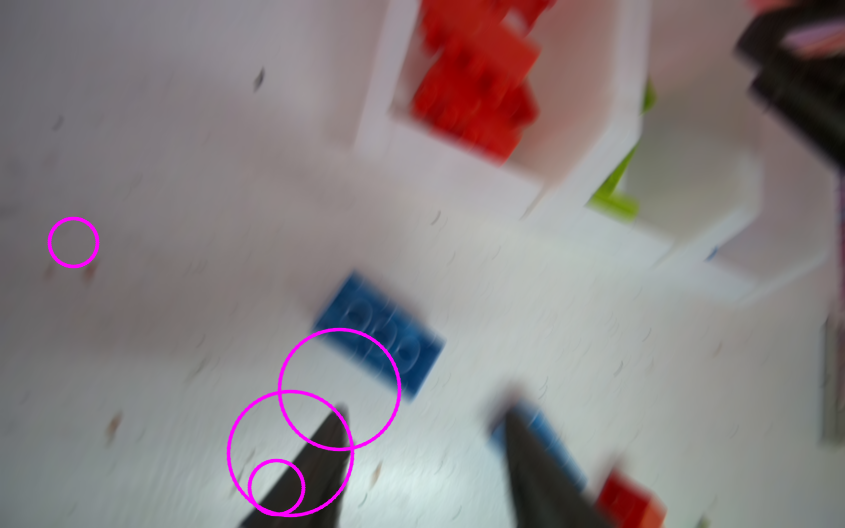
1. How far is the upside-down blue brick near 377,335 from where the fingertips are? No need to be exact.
0.06 m
